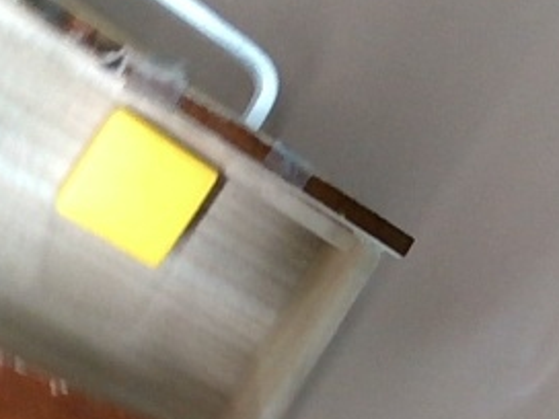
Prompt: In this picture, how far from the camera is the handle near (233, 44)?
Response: 488 millimetres

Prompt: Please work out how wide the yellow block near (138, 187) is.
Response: 51 millimetres

